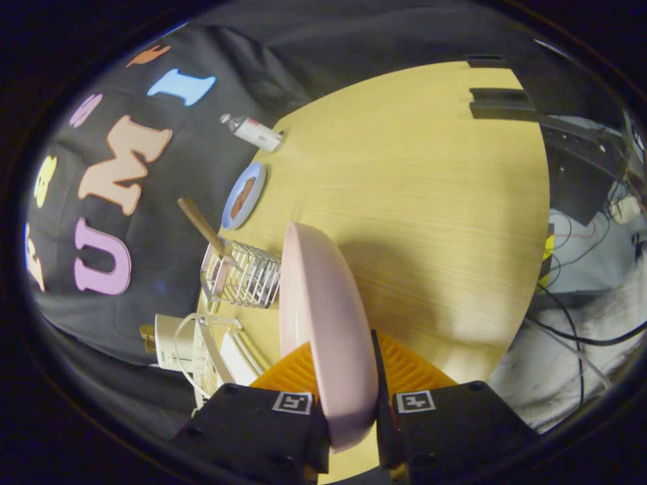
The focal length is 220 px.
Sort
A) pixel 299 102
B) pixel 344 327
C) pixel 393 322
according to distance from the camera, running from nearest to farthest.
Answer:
pixel 344 327, pixel 393 322, pixel 299 102

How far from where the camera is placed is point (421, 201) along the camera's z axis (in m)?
0.178

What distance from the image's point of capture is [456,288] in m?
0.132

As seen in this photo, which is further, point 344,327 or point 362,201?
point 362,201

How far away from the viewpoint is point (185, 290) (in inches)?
31.28

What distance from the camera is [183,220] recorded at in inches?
28.74

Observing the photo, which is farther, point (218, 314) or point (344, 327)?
point (218, 314)

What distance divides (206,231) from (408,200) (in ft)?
0.707

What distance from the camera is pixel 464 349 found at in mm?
109

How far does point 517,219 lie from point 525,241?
20 millimetres

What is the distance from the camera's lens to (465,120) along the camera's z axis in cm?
15.8

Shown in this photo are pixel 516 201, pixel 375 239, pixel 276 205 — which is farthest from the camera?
pixel 276 205

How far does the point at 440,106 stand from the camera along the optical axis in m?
0.188

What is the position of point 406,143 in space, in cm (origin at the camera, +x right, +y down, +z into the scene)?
(8.9, -12.9, 21.2)

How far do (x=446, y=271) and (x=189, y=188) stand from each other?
0.871 m

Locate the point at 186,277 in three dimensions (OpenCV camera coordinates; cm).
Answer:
(-58.6, 15.9, 79.0)

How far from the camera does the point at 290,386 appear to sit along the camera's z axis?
0.074 metres

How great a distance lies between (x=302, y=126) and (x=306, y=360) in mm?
603

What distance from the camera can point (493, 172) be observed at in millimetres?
129

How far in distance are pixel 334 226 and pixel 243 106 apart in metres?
0.819

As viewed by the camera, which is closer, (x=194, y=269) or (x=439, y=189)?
(x=439, y=189)

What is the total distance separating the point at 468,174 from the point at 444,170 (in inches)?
0.98

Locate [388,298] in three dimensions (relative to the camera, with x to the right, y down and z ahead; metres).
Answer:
(0.054, 0.054, 0.174)
